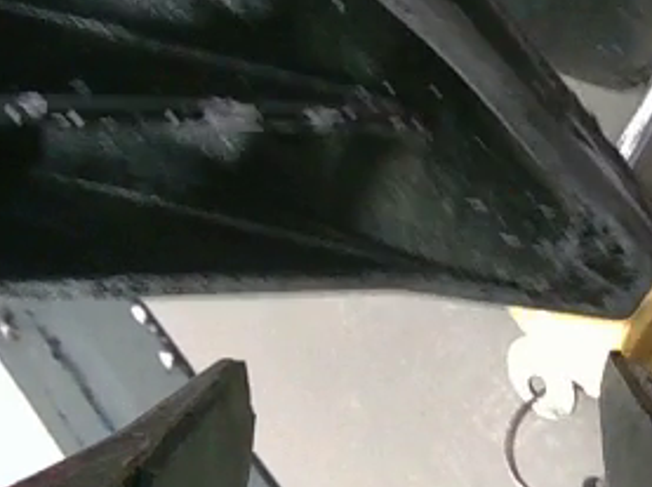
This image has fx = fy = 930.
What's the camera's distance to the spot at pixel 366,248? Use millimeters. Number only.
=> 103
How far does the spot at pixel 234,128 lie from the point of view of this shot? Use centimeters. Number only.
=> 9.0
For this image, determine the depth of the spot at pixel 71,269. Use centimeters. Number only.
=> 10.1
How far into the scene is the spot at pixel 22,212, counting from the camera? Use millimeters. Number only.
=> 104
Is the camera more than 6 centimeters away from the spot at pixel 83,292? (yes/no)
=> yes
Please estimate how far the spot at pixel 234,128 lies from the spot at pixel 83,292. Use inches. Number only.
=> 1.0
